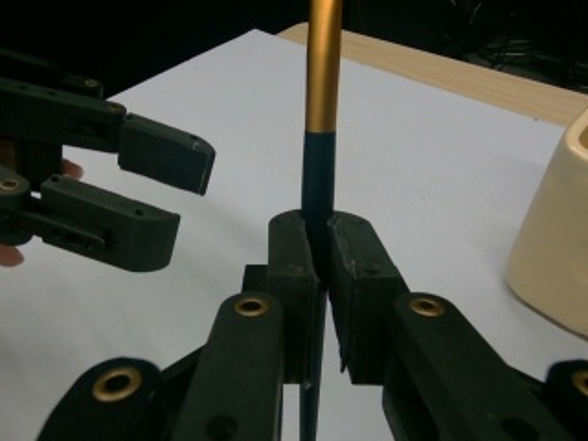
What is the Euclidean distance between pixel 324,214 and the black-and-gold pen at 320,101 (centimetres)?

2.3 cm

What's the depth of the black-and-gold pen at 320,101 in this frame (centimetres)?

7.9 cm

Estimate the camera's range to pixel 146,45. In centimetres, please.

120.1 cm

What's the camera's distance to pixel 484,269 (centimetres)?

26.2 cm

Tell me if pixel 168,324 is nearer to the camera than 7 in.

No

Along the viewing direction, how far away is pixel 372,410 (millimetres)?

209 mm

